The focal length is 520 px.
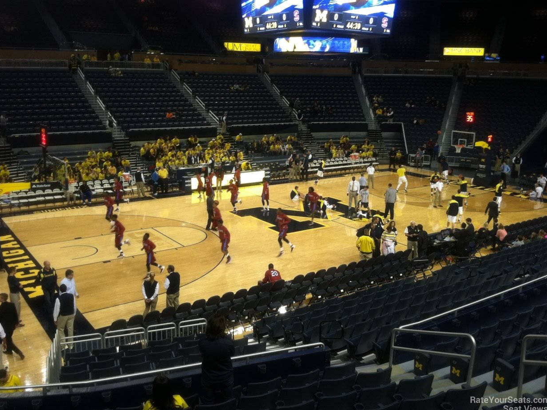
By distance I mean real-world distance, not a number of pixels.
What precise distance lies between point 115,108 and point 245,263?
19.6m

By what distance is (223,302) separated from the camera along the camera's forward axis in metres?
11.8

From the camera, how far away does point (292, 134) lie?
1436 inches

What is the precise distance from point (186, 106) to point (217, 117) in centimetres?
215

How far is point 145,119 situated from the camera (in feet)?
104

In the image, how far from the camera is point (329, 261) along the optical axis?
16185mm

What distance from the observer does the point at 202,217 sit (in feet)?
69.3

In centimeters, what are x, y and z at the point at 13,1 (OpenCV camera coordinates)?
(-1892, -1482, 3764)

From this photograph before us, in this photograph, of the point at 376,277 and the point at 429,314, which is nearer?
the point at 429,314

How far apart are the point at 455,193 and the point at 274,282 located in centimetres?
1621

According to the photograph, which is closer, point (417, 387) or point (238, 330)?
point (417, 387)

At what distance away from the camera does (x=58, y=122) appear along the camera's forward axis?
2865 centimetres

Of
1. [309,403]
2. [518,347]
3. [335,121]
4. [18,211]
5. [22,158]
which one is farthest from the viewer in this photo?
[335,121]

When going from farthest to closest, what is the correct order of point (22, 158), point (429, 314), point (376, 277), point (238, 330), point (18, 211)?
point (22, 158) → point (18, 211) → point (376, 277) → point (238, 330) → point (429, 314)

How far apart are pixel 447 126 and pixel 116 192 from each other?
25.3 m

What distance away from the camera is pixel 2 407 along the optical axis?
225 inches

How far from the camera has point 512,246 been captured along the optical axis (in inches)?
610

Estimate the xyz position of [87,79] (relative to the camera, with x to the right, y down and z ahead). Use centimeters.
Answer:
(-1186, -806, 3310)

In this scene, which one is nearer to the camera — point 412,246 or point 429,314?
point 429,314

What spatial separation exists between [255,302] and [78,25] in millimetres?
33948

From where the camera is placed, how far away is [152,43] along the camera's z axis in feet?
131

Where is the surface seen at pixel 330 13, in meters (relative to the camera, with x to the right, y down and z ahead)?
(2.95, -9.91, 26.69)

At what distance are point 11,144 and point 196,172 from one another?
9.49 metres
